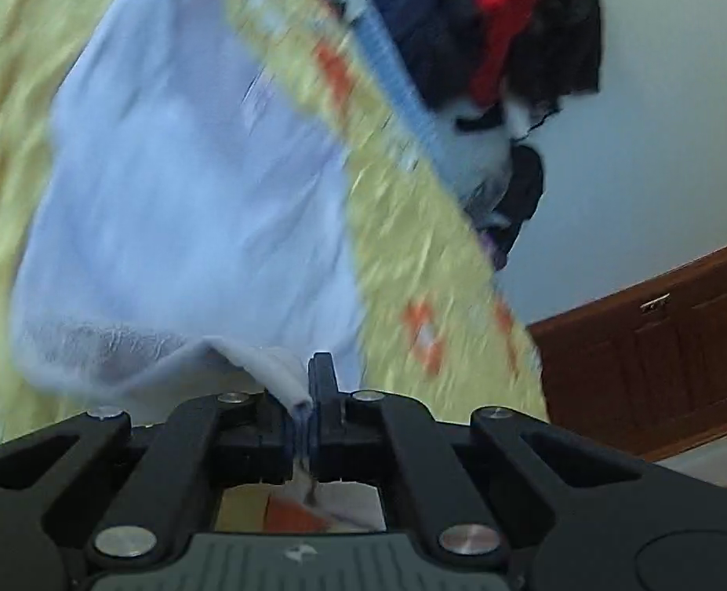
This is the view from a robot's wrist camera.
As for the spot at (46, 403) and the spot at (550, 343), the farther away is the spot at (550, 343).
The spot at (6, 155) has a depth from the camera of 229 mm.
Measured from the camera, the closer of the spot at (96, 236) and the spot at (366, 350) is the spot at (96, 236).
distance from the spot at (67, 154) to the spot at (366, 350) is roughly 314 mm
